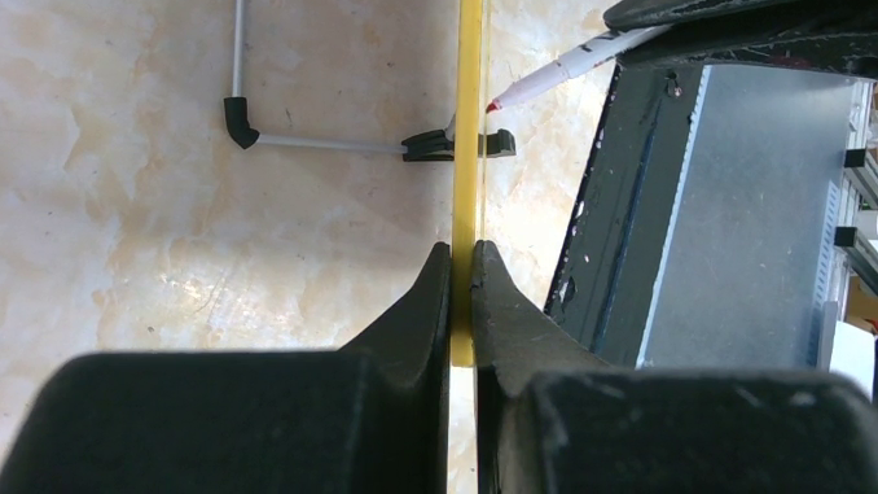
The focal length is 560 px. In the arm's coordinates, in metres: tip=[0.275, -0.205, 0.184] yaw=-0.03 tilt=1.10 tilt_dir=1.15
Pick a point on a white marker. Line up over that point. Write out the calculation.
White marker: at (598, 49)
Going straight down, the gripper lands at: (266, 246)
Offset right in the image ~ 0.067 m
Offset up in the image ~ 0.073 m
Image right, in the arm's axes = (cos(yaw), sin(yaw)) = (cos(-0.03), sin(-0.03)) = (1.000, -0.030)
Image up, in the arm's axes = (-sin(yaw), cos(yaw)) = (0.030, 1.000)
Move = offset right * image right + offset up * image up = 0.067 * (1.000, -0.030) + 0.073 * (0.030, 1.000) = (0.069, 0.071) m
Goal = tip + move = (0.275, -0.205) + (0.069, 0.071) = (0.344, -0.134) m
Length of the move = sqrt(0.069**2 + 0.071**2) = 0.099 m
Lined up before moving (within 0.02 m)? 0.099 >= 0.02, so no
